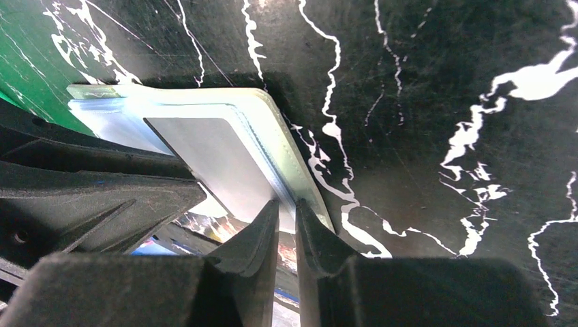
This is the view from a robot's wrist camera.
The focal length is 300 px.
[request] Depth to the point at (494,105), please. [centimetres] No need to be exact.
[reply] Approx. 7 centimetres
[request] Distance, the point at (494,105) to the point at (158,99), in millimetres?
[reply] Approx. 121 millimetres
